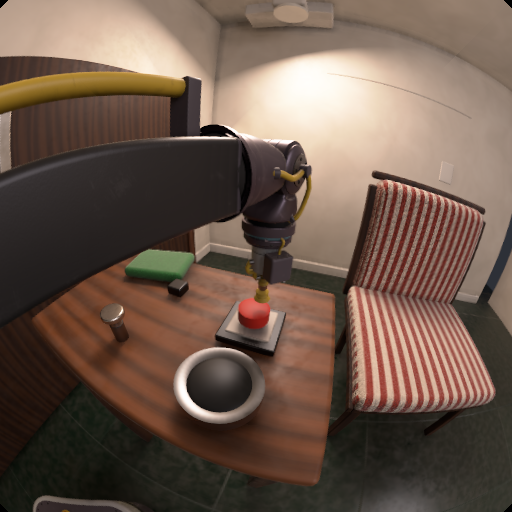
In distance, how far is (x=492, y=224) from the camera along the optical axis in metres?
1.270

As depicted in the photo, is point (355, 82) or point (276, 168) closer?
point (276, 168)

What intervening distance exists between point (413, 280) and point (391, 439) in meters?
0.865

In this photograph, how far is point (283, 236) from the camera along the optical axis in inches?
9.77

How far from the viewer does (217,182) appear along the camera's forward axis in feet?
0.439

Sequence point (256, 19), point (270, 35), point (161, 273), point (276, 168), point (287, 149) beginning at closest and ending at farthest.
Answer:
point (276, 168) < point (287, 149) < point (161, 273) < point (256, 19) < point (270, 35)

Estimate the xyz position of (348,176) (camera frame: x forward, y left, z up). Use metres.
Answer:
(1.681, -0.814, 0.700)

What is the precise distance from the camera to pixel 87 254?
76 millimetres

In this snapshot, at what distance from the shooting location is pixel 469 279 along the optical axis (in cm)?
159.2

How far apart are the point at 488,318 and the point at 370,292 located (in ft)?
7.193

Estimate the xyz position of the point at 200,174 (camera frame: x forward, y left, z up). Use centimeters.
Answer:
(12.0, 3.3, 4.9)

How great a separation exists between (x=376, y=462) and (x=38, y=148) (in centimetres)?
200.9

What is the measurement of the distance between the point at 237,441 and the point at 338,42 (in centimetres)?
243.9

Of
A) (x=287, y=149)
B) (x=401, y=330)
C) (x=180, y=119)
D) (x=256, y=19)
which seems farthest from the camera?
(x=256, y=19)

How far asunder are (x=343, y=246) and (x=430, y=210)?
1203 mm

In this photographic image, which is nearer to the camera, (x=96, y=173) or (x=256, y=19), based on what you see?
(x=96, y=173)

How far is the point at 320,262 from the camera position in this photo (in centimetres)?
210.6

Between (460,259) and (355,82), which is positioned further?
(355,82)

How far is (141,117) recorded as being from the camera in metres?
0.951

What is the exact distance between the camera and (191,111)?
0.375 feet

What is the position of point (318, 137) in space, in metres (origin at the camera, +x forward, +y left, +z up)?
(1.614, -0.542, 1.028)

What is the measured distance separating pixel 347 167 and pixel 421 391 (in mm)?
1723

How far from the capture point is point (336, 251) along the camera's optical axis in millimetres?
2006
